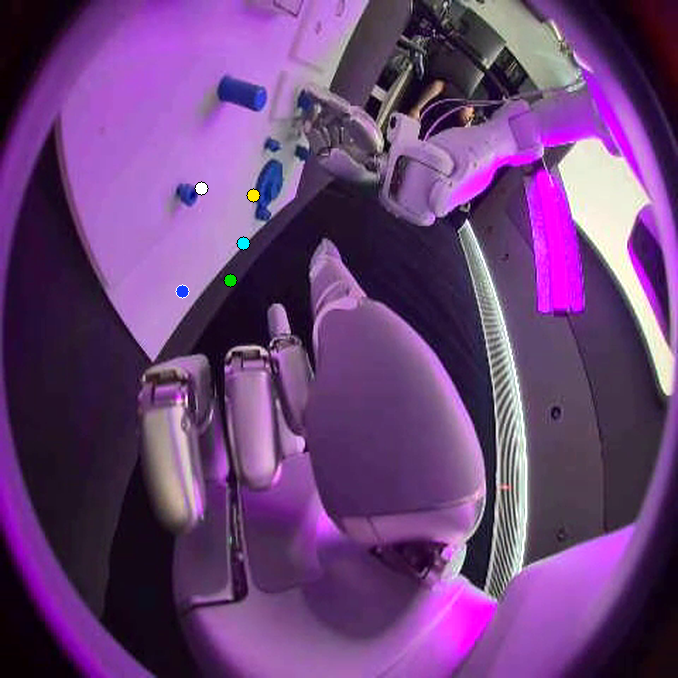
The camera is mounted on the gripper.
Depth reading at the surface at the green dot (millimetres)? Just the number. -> 329
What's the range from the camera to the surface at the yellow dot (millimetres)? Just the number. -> 238
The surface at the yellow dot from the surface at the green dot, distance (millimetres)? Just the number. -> 145
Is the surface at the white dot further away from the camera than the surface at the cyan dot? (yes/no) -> No
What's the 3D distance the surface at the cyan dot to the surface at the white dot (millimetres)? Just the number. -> 165
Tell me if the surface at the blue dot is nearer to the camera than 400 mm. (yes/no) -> Yes
